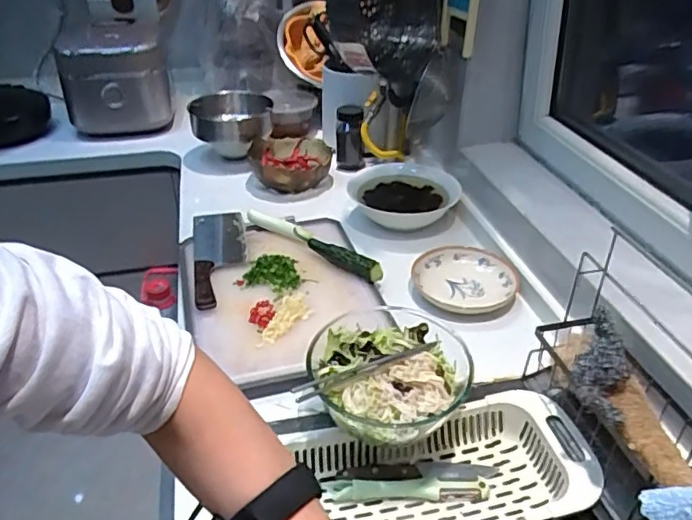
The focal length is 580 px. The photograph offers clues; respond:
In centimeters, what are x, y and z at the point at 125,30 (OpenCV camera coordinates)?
(-63.9, -66.6, 166.9)

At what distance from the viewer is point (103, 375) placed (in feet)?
1.011

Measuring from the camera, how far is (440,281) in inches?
40.69

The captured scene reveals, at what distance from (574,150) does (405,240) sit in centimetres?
35.7

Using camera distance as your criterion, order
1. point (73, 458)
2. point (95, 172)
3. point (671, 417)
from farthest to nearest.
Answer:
1. point (95, 172)
2. point (73, 458)
3. point (671, 417)

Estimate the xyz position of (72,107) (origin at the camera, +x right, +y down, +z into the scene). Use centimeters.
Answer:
(-73.1, -40.7, 153.6)

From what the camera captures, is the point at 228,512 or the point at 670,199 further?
the point at 670,199

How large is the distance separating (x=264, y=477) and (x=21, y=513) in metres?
1.406

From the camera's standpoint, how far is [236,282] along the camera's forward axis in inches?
39.34

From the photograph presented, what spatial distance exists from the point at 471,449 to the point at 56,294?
25.79 inches

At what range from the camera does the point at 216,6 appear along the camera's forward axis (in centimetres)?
162.2

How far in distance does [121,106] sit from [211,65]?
1.017 ft

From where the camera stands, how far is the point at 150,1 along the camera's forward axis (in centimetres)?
173.9

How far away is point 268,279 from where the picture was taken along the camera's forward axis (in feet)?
3.284

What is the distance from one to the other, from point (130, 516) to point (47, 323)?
1.364 meters

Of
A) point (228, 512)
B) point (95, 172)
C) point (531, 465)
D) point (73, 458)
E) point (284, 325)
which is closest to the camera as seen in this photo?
point (228, 512)

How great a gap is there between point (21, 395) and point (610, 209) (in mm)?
984

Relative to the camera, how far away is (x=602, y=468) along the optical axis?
69.8 cm

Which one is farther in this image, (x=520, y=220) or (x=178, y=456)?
(x=520, y=220)

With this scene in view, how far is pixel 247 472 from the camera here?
362 millimetres

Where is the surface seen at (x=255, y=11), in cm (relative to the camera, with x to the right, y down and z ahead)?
(-24.0, -65.9, 152.6)

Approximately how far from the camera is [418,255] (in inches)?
43.80
